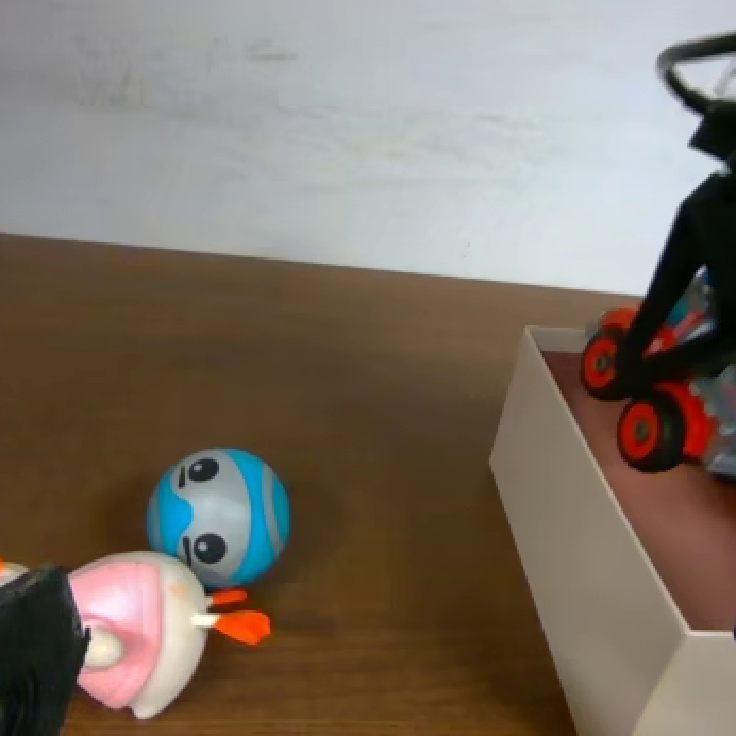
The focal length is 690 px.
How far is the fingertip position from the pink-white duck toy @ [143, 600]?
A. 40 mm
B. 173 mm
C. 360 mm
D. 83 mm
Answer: B.
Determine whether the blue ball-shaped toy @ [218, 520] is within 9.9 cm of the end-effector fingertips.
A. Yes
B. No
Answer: B.
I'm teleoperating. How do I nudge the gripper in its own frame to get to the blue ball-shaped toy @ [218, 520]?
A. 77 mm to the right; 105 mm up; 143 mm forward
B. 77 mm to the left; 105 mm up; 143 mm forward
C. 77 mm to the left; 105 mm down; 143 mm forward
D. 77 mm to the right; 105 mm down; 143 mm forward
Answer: C.
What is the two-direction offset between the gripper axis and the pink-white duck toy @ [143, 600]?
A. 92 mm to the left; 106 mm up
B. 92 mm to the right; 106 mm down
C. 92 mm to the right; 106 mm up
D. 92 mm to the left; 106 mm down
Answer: D.
